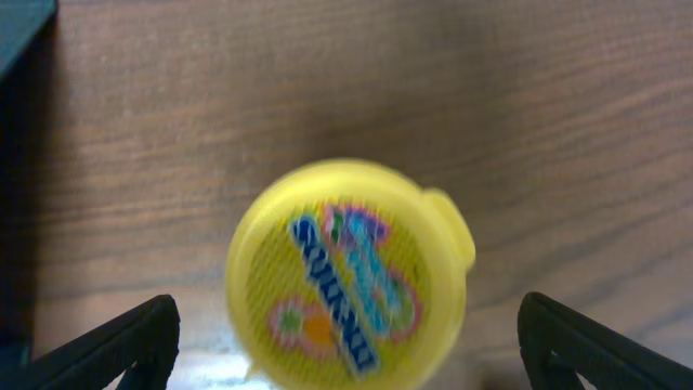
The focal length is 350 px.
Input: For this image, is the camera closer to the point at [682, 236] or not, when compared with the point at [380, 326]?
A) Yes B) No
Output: B
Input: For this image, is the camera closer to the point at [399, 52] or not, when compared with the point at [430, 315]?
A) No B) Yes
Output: A
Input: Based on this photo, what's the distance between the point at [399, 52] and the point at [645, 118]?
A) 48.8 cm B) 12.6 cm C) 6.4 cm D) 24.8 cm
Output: B
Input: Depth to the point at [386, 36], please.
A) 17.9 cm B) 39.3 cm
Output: A
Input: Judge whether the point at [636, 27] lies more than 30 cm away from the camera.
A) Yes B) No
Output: B
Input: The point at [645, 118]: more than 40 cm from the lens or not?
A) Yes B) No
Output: B
